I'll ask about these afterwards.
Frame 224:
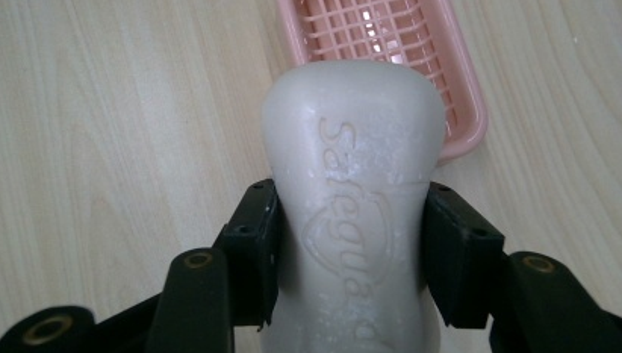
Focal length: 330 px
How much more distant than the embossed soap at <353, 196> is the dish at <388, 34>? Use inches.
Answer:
4.3 inches
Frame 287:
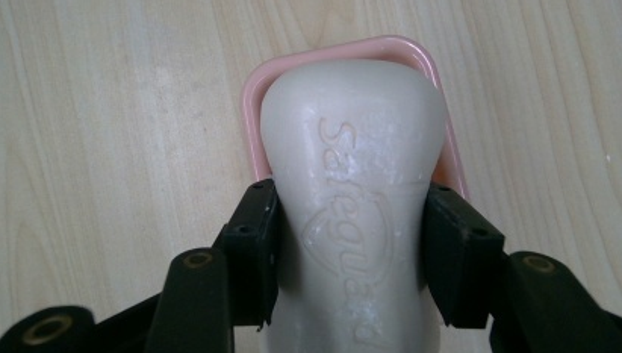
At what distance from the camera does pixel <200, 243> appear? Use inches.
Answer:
6.5 inches
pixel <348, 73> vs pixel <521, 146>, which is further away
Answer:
Pixel <521, 146>
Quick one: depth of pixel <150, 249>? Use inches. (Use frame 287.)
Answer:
6.5 inches
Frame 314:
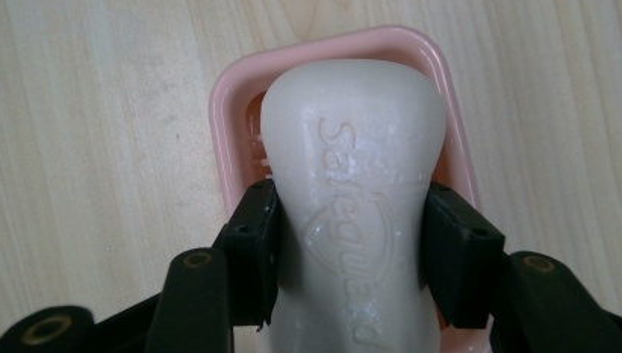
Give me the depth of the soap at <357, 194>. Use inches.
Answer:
2.8 inches
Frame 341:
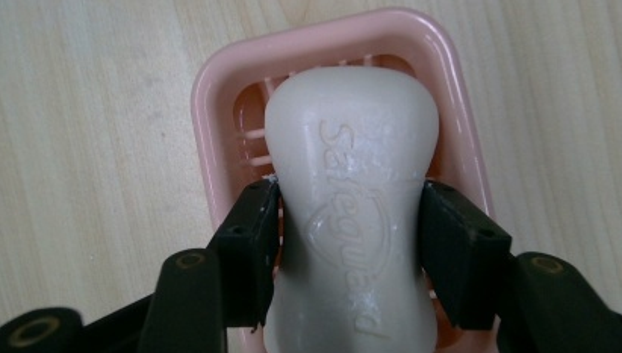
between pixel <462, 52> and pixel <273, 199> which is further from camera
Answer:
Pixel <462, 52>
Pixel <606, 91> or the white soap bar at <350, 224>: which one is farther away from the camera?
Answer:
Pixel <606, 91>
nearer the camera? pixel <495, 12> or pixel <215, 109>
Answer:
Pixel <215, 109>
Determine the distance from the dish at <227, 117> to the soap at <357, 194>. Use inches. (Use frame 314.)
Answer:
2.4 inches
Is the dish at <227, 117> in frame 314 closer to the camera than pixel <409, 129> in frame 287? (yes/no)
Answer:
No
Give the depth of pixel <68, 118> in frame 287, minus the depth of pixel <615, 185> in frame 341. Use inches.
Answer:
1.8 inches
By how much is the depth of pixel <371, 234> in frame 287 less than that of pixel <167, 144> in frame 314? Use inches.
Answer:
3.0 inches
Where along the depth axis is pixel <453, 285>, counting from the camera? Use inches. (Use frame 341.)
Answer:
2.8 inches
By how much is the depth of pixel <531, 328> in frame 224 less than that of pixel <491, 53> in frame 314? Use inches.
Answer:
3.4 inches
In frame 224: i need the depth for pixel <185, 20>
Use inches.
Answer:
7.6 inches
